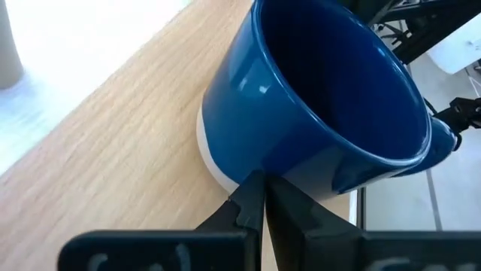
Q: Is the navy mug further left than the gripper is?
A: no
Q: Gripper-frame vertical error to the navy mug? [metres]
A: up 0.025m
